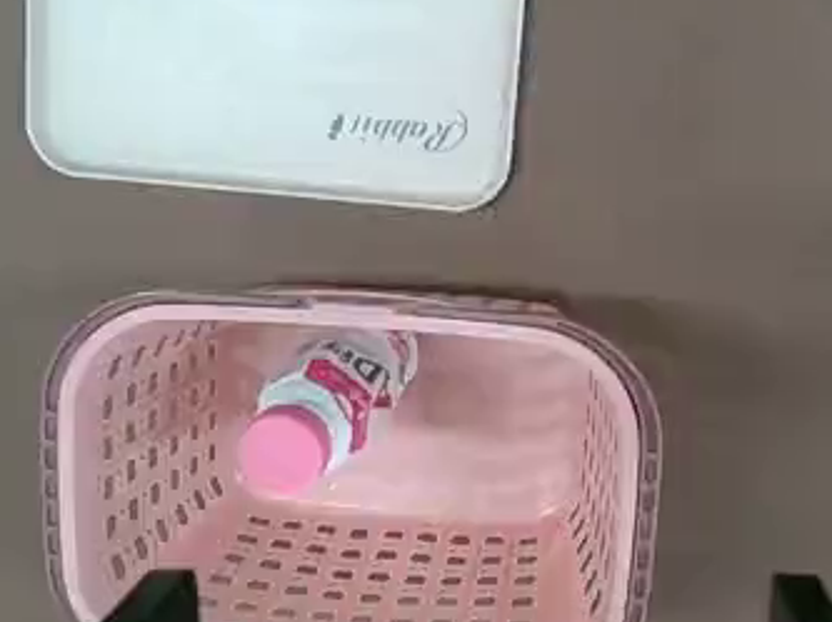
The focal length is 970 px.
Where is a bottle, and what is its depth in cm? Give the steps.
Pixel: (318, 410)
Endpoints: (289, 375), (364, 445)
Apparent span = √((364 - 289)² + (445 - 375)²) = 103 px
True span ≈ 5.1 cm
Distance from the camera = focal length × true span / apparent span = 970 × 5.1 / 103 = 48.0 cm
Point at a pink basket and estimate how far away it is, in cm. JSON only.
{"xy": [473, 560], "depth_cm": 61.3}
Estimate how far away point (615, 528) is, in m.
0.488
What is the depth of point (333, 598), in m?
0.565
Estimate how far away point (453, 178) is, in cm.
61.4
